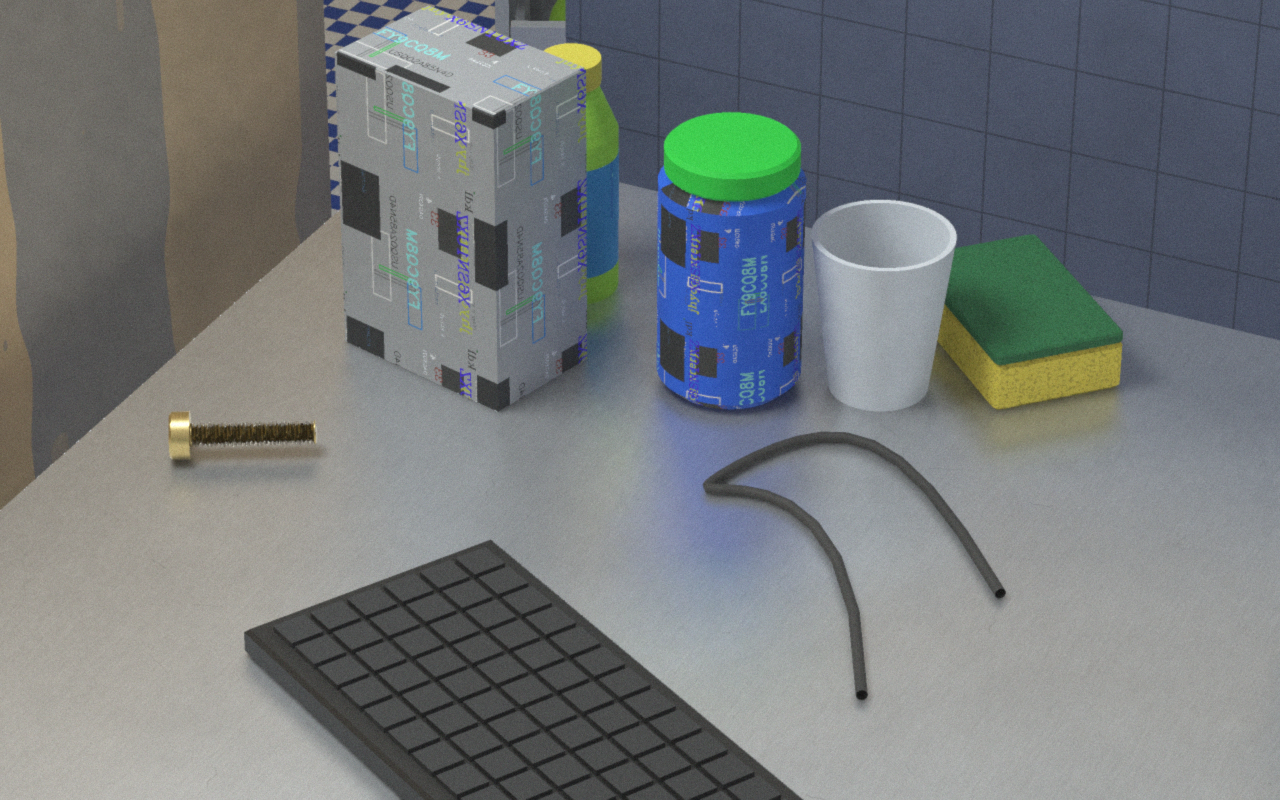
I want to know how far the cup at <881, 299> is from the camera.
2.05m
What's the spatial distance between the spot at <471, 308> and the sponge at <1026, 325>?
0.27m
What is the direct line distance between the cup at <881, 299> and the jar at <730, 260>?
0.07m
Looking at this photo, what's the depth of the spot at <968, 234>?
2.43m
How far is the spot at <1271, 92> away from the spot at <592, 681>?
0.63m
What's the depth of the bolt at <231, 435> in this frame?
2.04m
